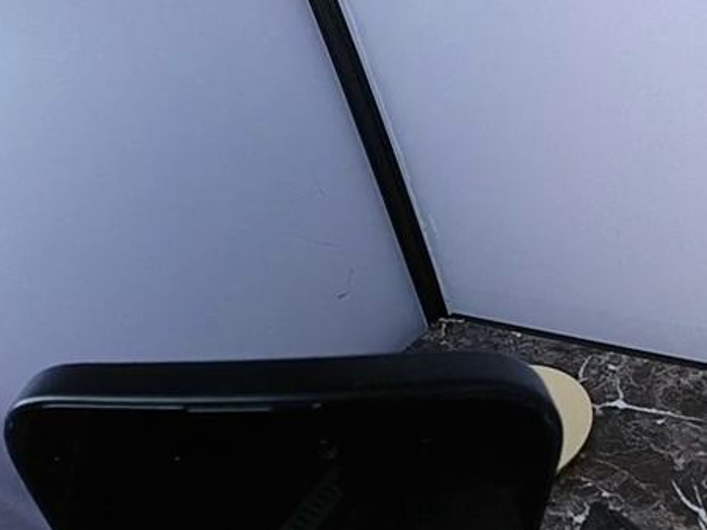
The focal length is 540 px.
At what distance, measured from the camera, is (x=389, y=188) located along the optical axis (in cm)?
83.7

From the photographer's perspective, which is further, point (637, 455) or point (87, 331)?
point (87, 331)

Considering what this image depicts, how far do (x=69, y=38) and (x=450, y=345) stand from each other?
664 mm

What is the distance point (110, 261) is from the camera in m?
0.593

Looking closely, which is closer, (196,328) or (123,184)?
(123,184)

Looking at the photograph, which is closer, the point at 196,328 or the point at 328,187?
the point at 196,328

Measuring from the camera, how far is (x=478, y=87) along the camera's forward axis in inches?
25.10

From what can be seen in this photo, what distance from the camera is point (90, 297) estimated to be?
579 millimetres

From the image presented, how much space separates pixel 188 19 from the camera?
24.59 inches

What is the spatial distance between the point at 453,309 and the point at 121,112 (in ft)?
1.975

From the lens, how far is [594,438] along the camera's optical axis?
52.1 cm

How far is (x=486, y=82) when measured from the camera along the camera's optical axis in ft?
2.052

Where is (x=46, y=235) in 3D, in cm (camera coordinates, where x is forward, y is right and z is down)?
(54.2, -34.8, -3.4)

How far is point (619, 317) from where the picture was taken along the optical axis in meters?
0.632

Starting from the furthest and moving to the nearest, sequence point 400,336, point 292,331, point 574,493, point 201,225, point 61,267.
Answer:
point 400,336, point 292,331, point 201,225, point 61,267, point 574,493

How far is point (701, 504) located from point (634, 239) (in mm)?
307

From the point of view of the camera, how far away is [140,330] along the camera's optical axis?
0.621 meters

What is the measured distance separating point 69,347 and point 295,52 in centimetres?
49.9

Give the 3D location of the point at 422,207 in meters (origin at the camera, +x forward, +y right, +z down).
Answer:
(0.833, 0.108, -0.089)

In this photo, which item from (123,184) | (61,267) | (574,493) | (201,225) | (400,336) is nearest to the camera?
(574,493)

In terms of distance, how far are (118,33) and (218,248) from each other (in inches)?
11.96

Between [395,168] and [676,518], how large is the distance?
2.030ft

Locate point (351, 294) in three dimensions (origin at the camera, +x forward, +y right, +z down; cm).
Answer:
(82.5, -0.2, 4.4)
